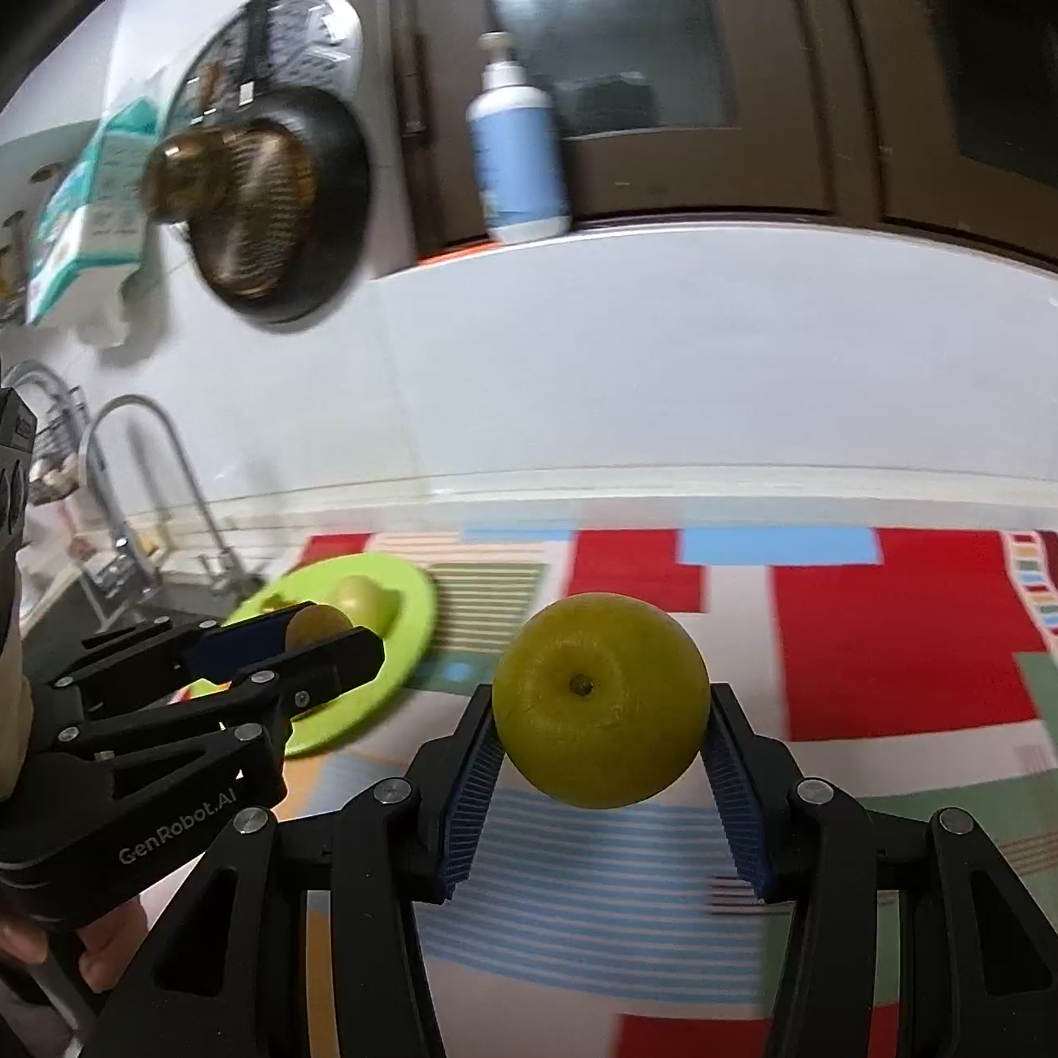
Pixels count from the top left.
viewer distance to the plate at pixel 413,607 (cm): 36
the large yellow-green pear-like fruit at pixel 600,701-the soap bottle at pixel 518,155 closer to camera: large yellow-green pear-like fruit
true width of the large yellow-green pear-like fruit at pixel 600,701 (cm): 4
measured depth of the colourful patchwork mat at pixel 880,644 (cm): 29
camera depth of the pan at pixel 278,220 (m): 0.26
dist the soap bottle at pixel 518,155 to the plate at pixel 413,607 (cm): 35
